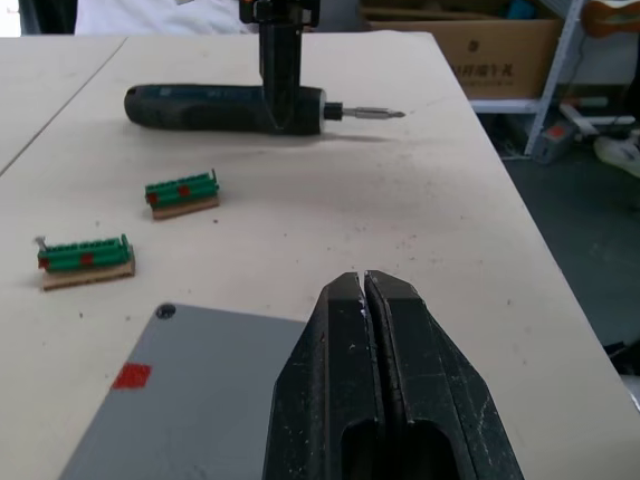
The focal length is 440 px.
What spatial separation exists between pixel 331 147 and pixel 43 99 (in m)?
0.303

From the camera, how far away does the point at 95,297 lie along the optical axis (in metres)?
0.243

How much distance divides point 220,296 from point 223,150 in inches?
6.24

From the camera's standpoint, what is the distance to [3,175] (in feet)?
1.104

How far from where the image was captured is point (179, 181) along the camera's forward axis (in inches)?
11.73

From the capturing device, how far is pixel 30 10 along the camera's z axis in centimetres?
107.0

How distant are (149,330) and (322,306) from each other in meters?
0.106

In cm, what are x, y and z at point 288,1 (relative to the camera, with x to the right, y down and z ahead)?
(-2.2, -16.7, 30.9)

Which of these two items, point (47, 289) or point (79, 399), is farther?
point (47, 289)

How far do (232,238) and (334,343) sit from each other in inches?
8.72

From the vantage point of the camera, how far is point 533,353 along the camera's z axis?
0.216 metres

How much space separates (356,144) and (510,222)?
0.463 feet

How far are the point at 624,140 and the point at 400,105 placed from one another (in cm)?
155.5

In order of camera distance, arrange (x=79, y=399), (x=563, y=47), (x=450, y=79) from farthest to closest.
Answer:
(x=563, y=47), (x=450, y=79), (x=79, y=399)

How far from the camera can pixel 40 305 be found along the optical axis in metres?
0.240

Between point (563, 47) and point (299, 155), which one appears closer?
point (299, 155)

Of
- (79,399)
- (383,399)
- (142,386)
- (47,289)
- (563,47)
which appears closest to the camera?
(383,399)

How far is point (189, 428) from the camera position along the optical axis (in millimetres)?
130

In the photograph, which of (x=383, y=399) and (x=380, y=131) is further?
(x=380, y=131)

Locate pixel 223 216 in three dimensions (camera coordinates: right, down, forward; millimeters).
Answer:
(-65, -16, 297)

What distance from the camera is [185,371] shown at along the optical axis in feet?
0.478

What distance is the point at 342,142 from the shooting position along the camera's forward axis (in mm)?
371

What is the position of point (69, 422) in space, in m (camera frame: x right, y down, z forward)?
(-0.110, 0.080, 0.190)
